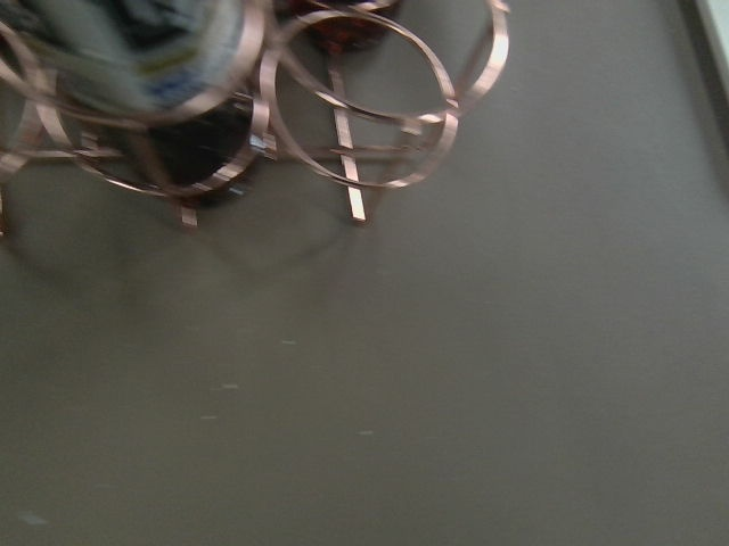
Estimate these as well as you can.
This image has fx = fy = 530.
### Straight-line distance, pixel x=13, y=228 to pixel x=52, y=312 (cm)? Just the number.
4.6

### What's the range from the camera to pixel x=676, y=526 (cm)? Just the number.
28.7

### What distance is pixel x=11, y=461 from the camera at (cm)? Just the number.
23.7

